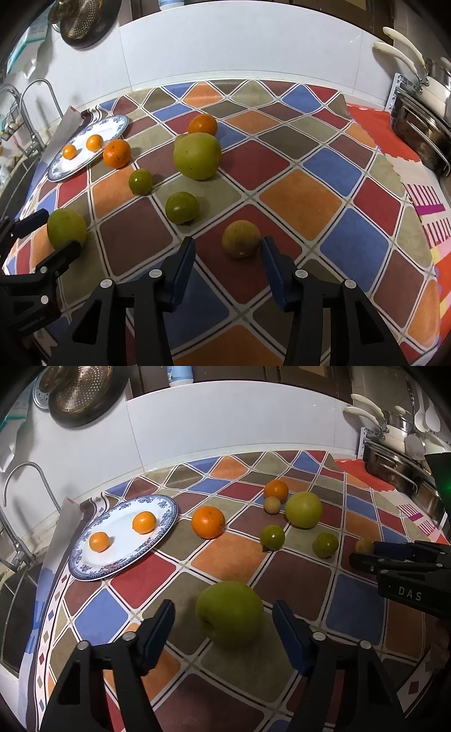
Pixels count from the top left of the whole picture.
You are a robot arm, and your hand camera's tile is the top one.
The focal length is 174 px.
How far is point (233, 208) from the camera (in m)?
0.16
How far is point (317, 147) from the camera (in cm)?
21.7
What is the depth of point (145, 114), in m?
0.32
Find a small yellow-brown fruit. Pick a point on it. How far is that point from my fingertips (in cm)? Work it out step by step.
Where the fingertips would meet: at (229, 241), depth ≈ 12.9 cm
Small yellow-brown fruit: at (241, 239), depth ≈ 11.7 cm
Forward = object depth - fingertip depth = 11.7 - 12.9 = -1.2 cm
Right of the fingertips ≈ 0.8 cm
Down from the fingertips ≈ -0.5 cm
Straight-line distance = √(forward² + right² + down²) = √((-1.2)² + 0.8² + (-0.5)²) = 1.5 cm
